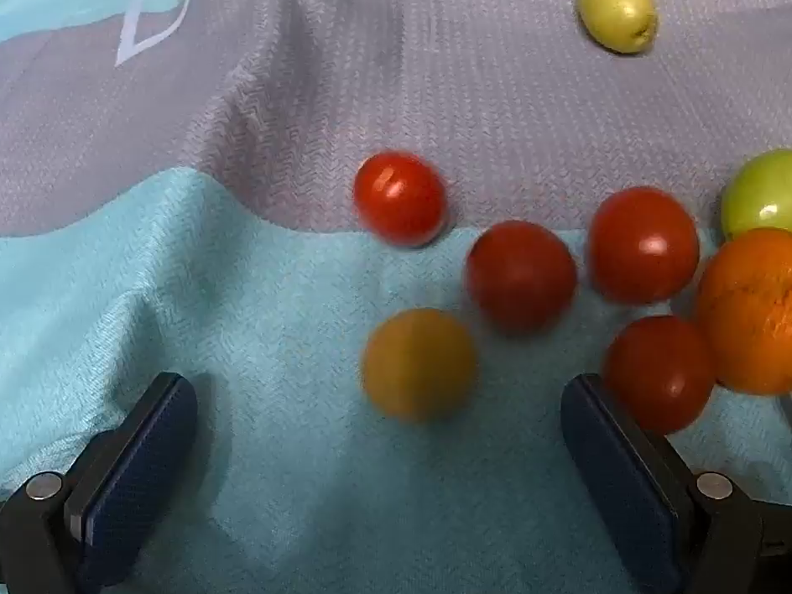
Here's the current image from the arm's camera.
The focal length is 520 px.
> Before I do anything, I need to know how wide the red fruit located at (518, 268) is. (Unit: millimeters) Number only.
26
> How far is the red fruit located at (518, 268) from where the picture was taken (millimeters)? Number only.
120
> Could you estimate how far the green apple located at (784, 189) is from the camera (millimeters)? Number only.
116
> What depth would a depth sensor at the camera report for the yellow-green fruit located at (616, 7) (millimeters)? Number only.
182
